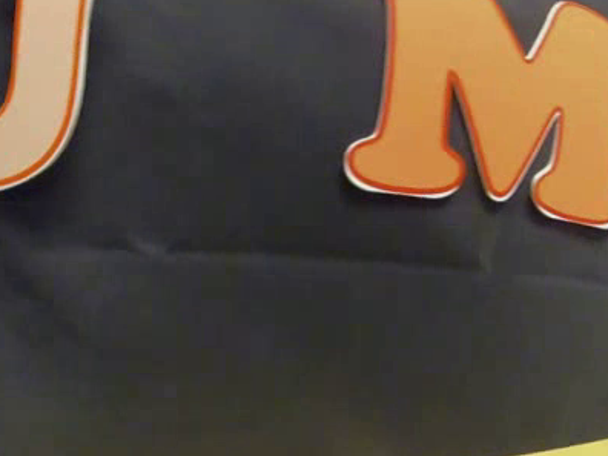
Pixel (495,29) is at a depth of forty-eight centimetres.
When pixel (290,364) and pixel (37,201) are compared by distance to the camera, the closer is pixel (37,201).
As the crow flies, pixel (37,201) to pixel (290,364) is thirty-one centimetres.
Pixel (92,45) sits thirty-eight centimetres from the camera.
